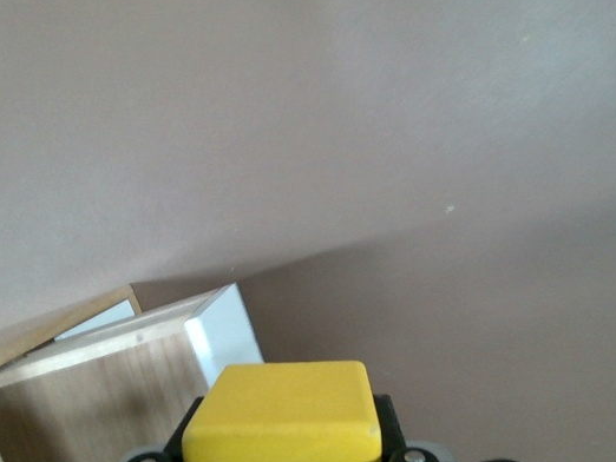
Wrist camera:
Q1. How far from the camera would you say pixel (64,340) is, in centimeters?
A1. 32.7 centimeters

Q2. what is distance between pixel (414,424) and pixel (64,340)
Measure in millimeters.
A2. 316 millimeters

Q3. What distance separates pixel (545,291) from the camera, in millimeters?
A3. 397 millimeters

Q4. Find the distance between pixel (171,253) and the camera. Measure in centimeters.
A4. 43.9 centimeters

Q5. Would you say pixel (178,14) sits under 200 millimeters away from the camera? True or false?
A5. False

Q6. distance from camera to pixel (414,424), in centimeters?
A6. 43.1 centimeters

